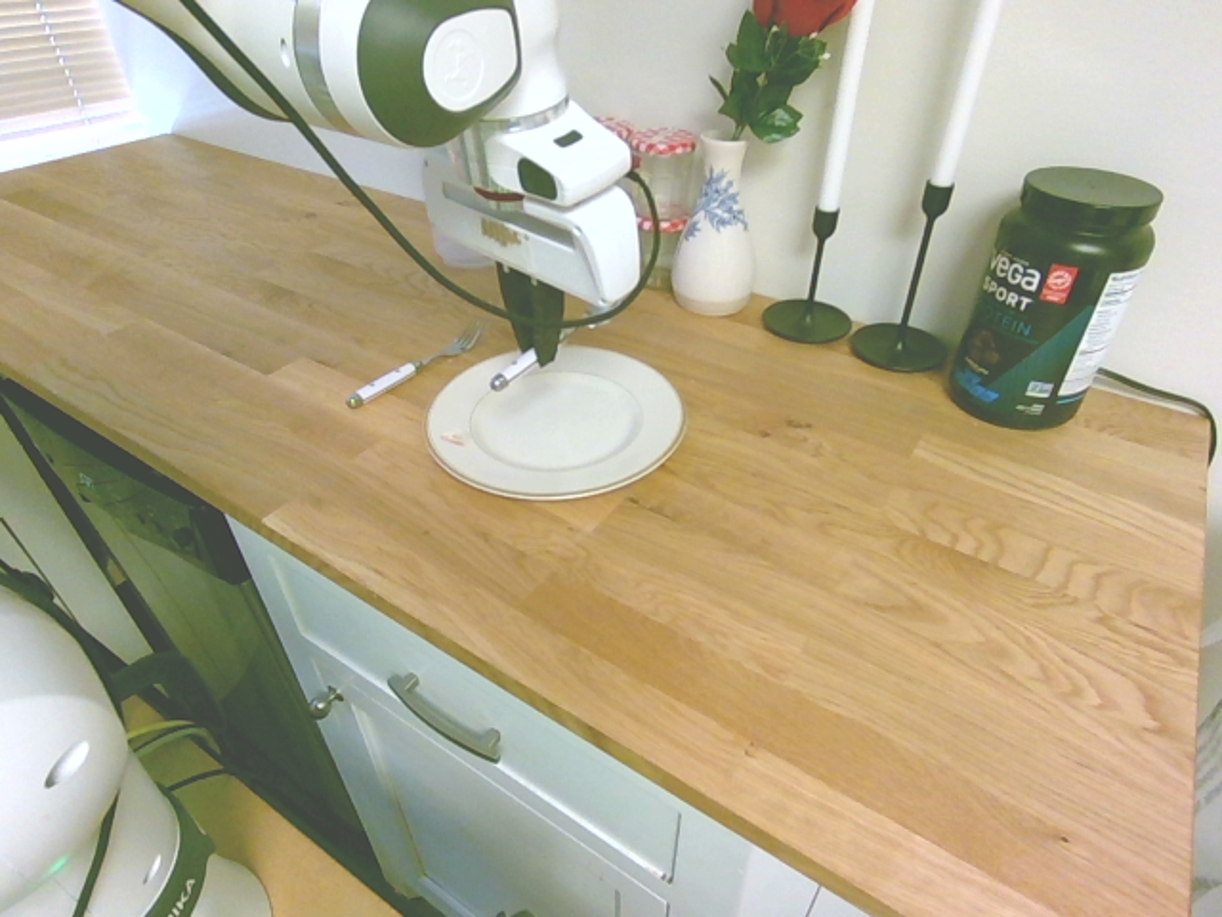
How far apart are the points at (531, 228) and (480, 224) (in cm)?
6.3
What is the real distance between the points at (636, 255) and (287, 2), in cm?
24.1
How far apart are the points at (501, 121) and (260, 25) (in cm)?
13.7
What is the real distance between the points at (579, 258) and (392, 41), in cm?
18.6
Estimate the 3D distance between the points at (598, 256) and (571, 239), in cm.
3.2
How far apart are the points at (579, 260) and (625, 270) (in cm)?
3.2
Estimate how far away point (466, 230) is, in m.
0.592
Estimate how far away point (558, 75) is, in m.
0.465
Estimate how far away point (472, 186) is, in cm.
55.8
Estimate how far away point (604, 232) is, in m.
0.484
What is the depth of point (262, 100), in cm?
43.0
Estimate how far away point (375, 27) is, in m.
0.354
